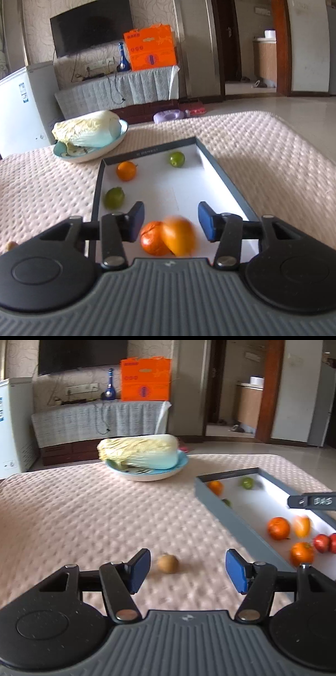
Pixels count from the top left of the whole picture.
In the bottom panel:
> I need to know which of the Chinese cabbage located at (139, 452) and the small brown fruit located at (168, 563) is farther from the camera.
The Chinese cabbage
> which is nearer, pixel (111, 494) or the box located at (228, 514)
The box located at (228, 514)
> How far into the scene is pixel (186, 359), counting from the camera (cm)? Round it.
171 cm
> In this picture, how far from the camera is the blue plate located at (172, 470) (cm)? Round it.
45 cm
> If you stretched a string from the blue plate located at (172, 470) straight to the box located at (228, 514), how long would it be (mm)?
183 mm
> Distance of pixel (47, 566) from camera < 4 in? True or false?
False
